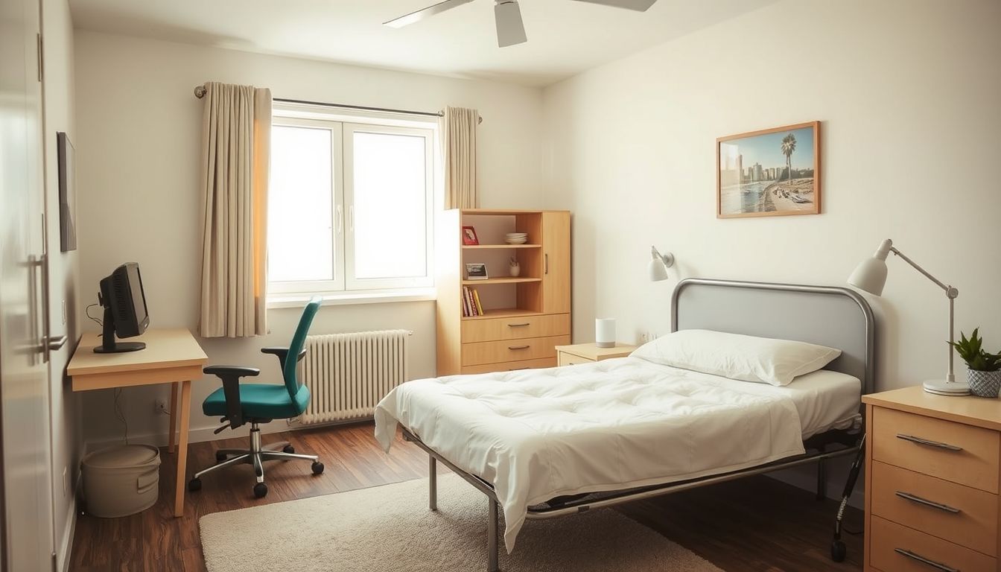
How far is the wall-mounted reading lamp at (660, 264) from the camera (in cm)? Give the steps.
Endpoints: (654, 246), (654, 281)
Actual size ≈ 21.8 cm
Size in the image = 281 − 246 = 35 px
Focal length ≈ 710 px
Depth = focal length × actual size ÷ size in the image = 710 × 21.8 ÷ 35 = 442.2 cm
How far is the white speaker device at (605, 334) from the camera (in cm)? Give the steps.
Endpoints: (605, 318), (605, 347)
Actual size ≈ 19.8 cm
Size in the image = 347 − 318 = 29 px
Depth = focal length × actual size ÷ size in the image = 710 × 19.8 ÷ 29 = 484.8 cm
